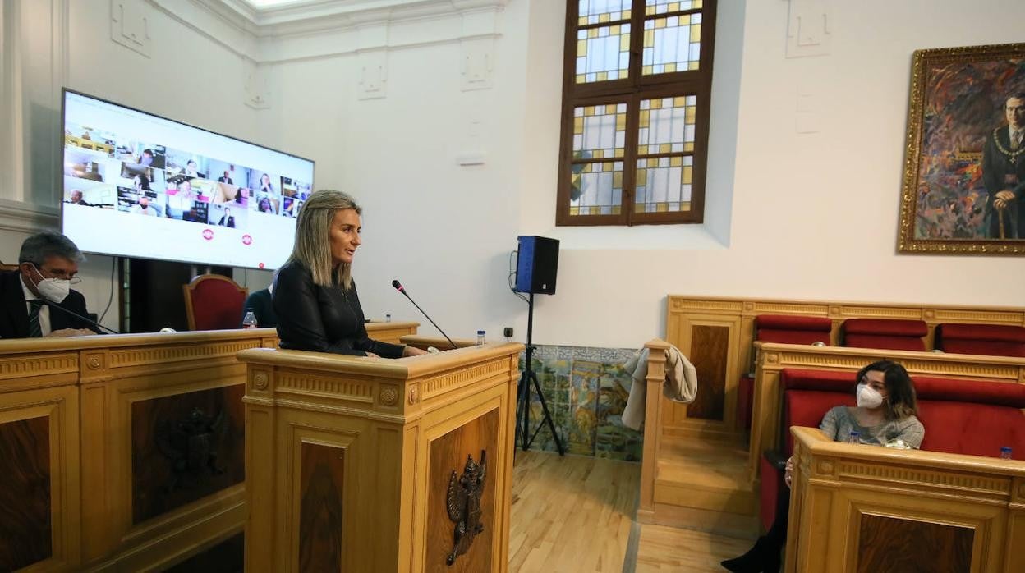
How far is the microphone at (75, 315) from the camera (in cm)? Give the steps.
Edges: (38, 299), (114, 334)
True span across the view ≈ 37.4 cm
Span in pixels = √((114 - 38)² + (334 - 299)²) = 84 px
Focal length ≈ 470 px
Depth = focal length · true span / span in pixels = 470 · 37.4 / 84 = 209.3 cm
